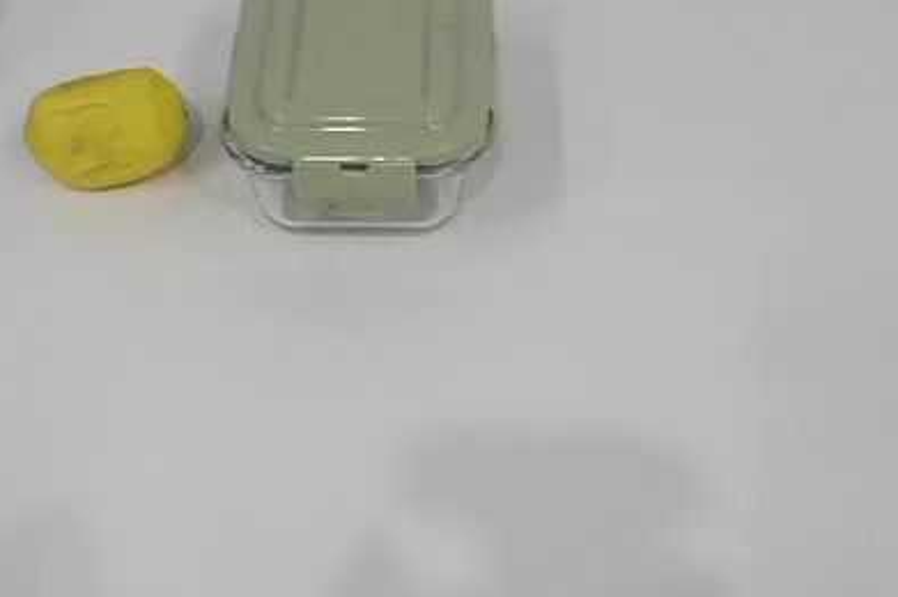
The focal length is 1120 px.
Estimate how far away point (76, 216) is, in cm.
49.1
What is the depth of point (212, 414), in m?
0.43
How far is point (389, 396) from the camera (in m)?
0.43
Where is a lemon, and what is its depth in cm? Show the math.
Location: (104, 129)
Opposite edges: (29, 145), (187, 115)
Size in pixels = sqrt((187 - 29)**2 + (145 - 115)**2) = 161 px
Physical size ~ 6.7 cm
Distance from the camera = focal length * physical size / size in pixels = 1120 * 6.7 / 161 = 46.6 cm
